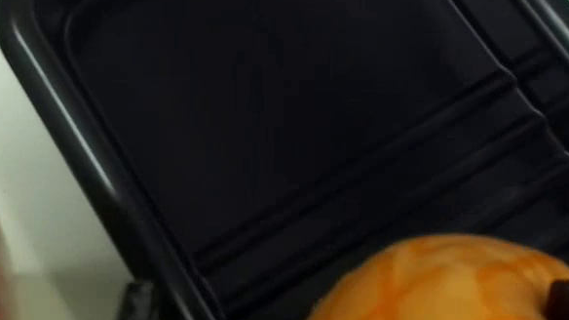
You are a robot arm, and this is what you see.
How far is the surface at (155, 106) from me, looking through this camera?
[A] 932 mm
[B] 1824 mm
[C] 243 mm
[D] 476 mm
C
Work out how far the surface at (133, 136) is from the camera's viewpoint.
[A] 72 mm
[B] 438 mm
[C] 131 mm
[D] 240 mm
D
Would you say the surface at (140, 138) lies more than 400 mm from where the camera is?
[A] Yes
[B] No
B
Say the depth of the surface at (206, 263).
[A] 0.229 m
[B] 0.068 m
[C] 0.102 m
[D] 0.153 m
A
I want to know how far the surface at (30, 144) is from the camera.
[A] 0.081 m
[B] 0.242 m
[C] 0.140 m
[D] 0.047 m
B
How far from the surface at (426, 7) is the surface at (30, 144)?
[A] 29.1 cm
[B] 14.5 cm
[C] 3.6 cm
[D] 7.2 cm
B
